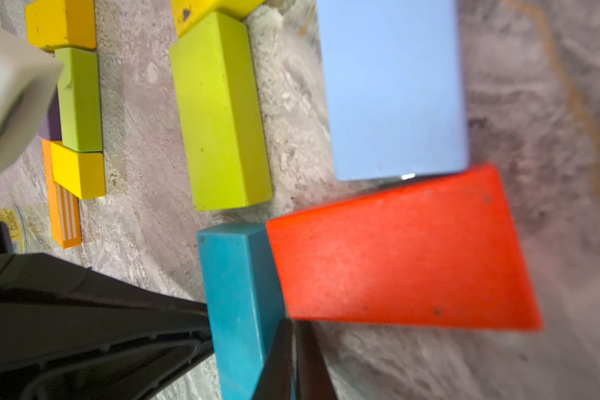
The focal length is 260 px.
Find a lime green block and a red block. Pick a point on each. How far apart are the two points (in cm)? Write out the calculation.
Lime green block: at (211, 56), depth ~ 8.8 cm
Red block: at (409, 254), depth ~ 5.8 cm
Difference across the image ~ 7.6 cm
Depth difference = 8.8 - 5.8 = 3.0 cm
Straight-line distance = sqrt(difference across the image**2 + depth difference**2) = sqrt(7.6**2 + 3.0**2) = 8.2 cm
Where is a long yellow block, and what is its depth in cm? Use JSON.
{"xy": [79, 168], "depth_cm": 17.7}
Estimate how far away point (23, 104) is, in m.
0.068
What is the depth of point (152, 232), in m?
0.159
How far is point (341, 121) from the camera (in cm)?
6.4
